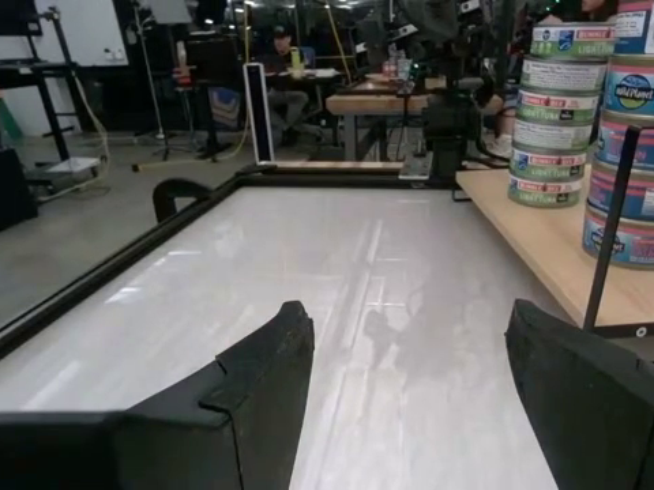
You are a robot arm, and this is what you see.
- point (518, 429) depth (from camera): 279 mm
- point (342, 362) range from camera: 361 mm
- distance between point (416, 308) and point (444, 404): 132 mm
